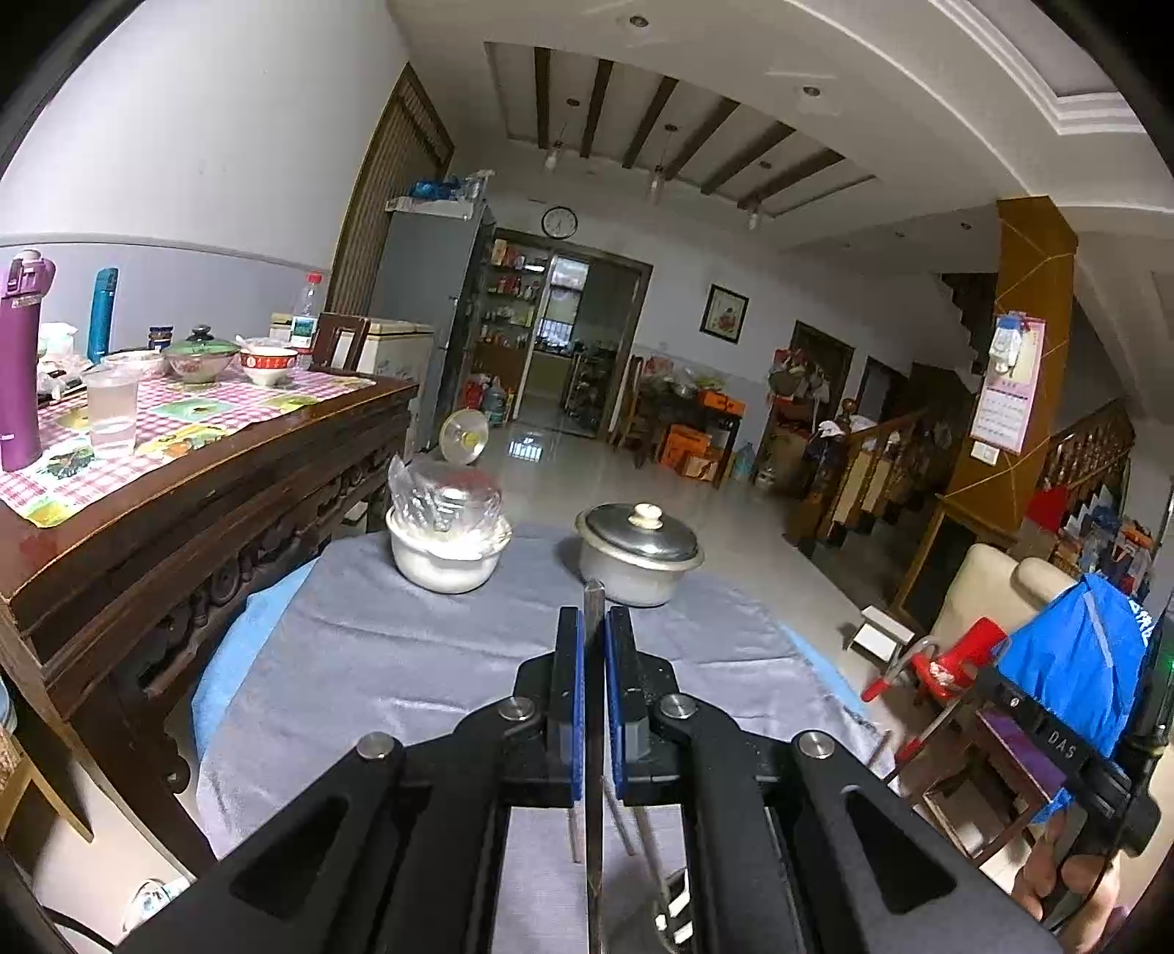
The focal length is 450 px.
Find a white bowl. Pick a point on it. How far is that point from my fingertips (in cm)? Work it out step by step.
Where the fingertips would meet: at (585, 621), depth ≈ 13.1 cm
White bowl: at (430, 571), depth ≈ 58.0 cm
Forward = object depth - fingertip depth = 58.0 - 13.1 = 44.9 cm
Right of the fingertips ≈ -21.0 cm
Down from the fingertips ≈ 5.6 cm
Distance = √(forward² + right² + down²) = √(44.9² + (-21.0)² + 5.6²) = 49.9 cm
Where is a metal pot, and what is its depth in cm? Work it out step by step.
Location: (637, 551)
Opposite edges: (580, 555), (703, 555)
Span in pixels = 703 - 580 = 123 px
Physical span ≈ 20.0 cm
Distance from the camera = focal length × physical span / span in pixels = 450 × 20.0 / 123 = 73.2 cm
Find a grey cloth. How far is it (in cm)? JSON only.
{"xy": [368, 650], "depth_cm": 45.6}
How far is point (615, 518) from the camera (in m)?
0.734
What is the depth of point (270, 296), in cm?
151.5
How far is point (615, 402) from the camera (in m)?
4.881
